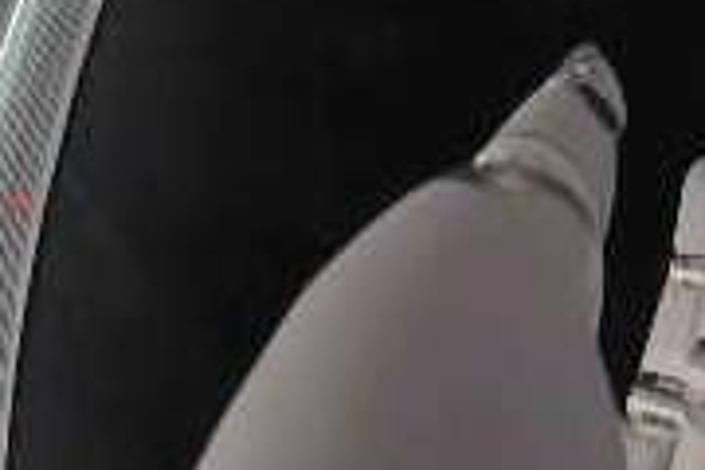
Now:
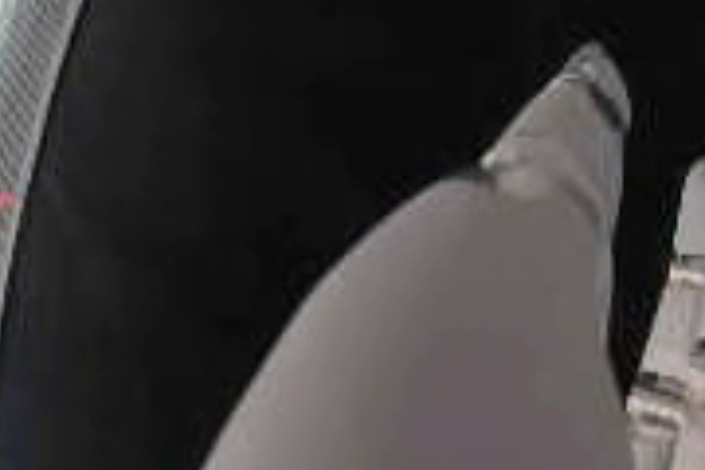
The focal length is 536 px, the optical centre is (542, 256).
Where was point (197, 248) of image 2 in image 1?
[221, 246]
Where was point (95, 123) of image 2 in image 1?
[117, 124]
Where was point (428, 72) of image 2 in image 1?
[451, 70]
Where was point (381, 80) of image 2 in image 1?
[404, 78]
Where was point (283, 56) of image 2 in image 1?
[306, 56]
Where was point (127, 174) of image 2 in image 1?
[149, 174]
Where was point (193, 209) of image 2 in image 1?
[217, 208]
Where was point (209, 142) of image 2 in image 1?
[232, 142]
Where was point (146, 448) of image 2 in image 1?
[171, 444]
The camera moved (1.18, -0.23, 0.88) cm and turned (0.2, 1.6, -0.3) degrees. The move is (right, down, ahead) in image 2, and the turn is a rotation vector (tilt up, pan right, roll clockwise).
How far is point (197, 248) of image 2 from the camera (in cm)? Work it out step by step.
Same point in image 1: (221, 246)
Lens distortion: too large to triangulate
Depth ≈ 75.6 cm
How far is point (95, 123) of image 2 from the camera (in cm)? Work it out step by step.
Same point in image 1: (117, 124)
Lens distortion: too large to triangulate
Depth ≈ 89.5 cm
